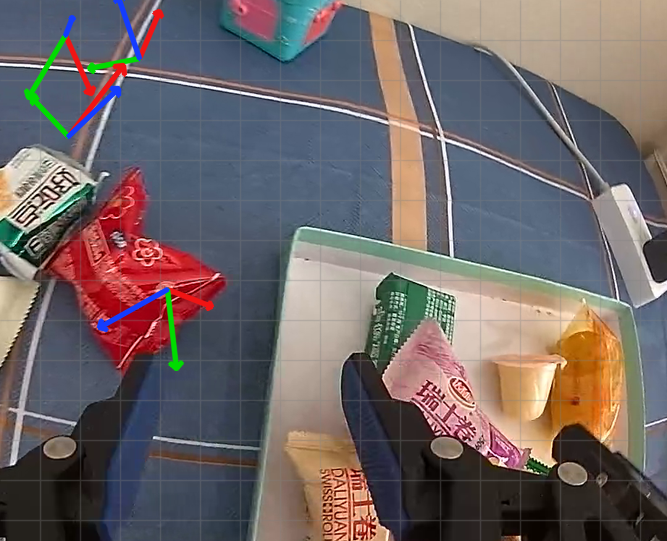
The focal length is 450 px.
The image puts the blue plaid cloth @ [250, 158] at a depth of 26.1 centimeters.
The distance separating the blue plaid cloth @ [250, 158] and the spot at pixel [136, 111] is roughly 8.0 centimeters.
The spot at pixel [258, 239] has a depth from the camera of 24.3 centimeters.
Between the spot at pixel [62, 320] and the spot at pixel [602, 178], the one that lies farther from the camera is the spot at pixel [602, 178].
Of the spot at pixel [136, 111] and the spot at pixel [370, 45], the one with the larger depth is the spot at pixel [370, 45].
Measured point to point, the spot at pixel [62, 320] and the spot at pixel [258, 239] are 11.4 centimeters apart.
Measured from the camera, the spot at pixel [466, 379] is 19.3 centimeters away.
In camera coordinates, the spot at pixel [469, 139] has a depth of 34.2 centimeters.
